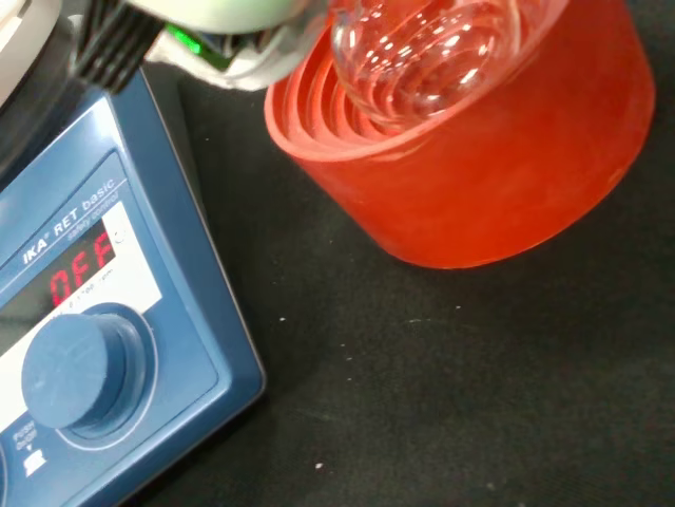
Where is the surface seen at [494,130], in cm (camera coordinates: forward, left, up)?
(13.8, -3.3, 2.6)

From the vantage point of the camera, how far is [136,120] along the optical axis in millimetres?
229

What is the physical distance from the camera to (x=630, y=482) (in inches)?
4.81

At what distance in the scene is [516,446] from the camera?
0.139 m

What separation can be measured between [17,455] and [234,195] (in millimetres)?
122

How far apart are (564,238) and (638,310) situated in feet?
0.090

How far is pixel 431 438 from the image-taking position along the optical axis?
15.1cm

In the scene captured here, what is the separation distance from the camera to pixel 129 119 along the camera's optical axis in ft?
0.735

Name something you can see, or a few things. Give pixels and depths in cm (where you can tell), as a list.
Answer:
- round blue knob (74, 371): 17.0 cm
- red ribbed ring stand (475, 157)
- blue hotplate stirrer (116, 349): 17.1 cm
- black cloth (455, 401): 15.3 cm
- round-bottom flask (421, 54): 16.4 cm

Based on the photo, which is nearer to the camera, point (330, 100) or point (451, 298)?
point (451, 298)

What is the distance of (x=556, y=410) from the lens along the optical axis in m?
0.138

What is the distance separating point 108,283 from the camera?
192mm

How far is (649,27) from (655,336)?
0.313 ft

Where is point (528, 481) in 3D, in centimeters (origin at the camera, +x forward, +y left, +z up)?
(13.3, -3.9, -4.6)

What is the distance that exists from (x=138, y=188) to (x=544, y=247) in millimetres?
120

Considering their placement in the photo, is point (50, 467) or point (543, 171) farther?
point (50, 467)

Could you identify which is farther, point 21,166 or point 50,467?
point 21,166

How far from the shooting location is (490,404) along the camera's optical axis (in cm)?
14.7
